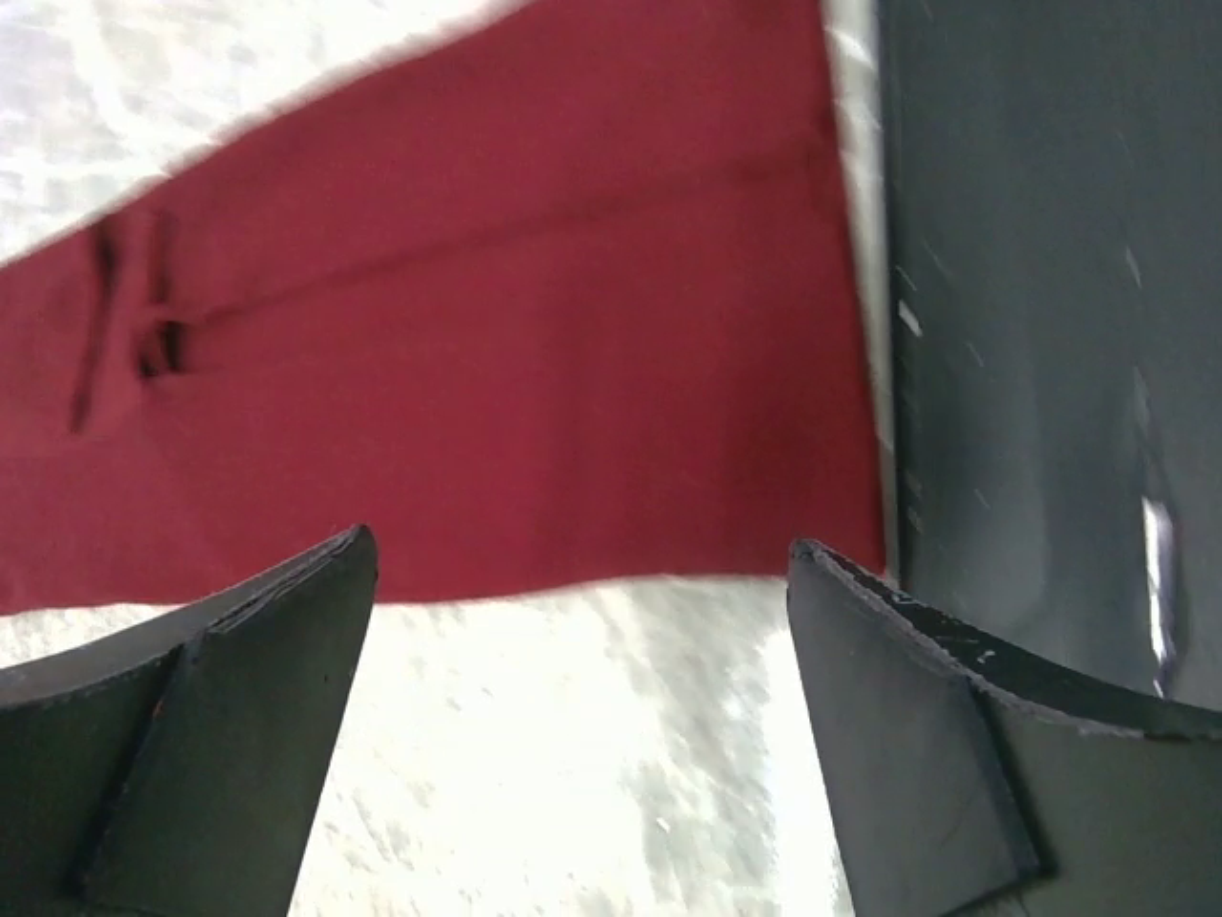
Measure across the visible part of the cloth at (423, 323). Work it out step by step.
Real span: about 24.0 cm
Opposite edges: (405, 64), (443, 599)
Span in pixels = sqrt((443 - 405)^2 + (599 - 64)^2) = 536 px
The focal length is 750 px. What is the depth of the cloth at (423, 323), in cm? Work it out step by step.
Depth = focal length * real span / span in pixels = 750 * 24.0 / 536 = 33.6 cm
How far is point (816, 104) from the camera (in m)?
0.257
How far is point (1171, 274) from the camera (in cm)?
20.5
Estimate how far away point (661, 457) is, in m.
0.273
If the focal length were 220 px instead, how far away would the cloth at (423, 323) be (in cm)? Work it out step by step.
Depth = focal length * real span / span in pixels = 220 * 24.0 / 536 = 9.9 cm
